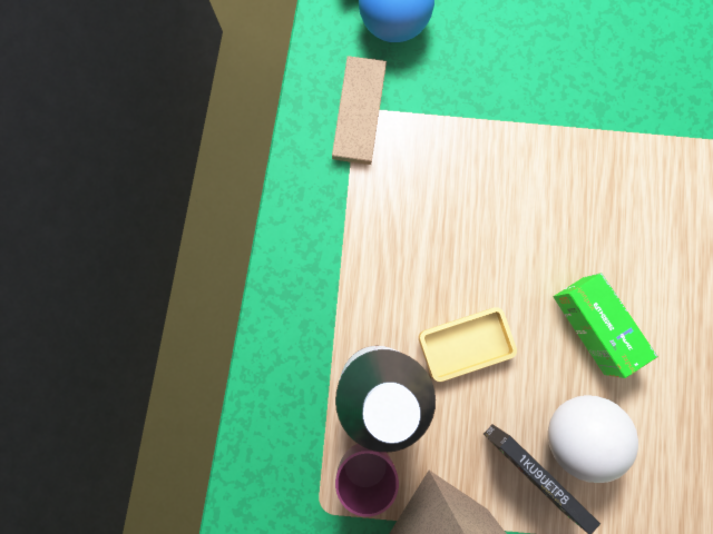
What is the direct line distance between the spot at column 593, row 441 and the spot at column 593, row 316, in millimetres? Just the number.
98
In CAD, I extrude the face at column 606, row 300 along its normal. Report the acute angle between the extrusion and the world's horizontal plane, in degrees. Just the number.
90
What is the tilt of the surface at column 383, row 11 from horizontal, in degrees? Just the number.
51
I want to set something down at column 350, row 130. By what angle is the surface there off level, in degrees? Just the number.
0
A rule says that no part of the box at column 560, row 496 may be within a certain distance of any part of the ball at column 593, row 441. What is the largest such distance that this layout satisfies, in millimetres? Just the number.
12
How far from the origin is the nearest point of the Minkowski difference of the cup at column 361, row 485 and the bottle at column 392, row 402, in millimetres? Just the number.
14
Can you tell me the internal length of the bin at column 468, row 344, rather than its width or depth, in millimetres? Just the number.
68
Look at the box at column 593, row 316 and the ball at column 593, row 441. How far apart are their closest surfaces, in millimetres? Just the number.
21
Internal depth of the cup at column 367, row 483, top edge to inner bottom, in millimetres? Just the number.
57
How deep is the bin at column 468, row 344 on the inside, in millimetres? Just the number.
12
